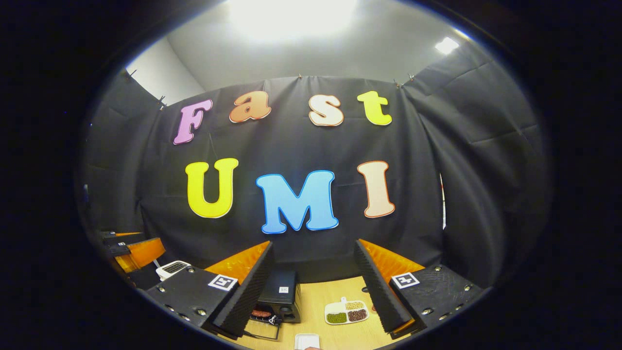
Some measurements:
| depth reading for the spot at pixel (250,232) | 60.8 centimetres |
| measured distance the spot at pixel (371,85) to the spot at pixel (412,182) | 77.6 centimetres |
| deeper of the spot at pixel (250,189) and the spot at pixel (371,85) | the spot at pixel (371,85) |
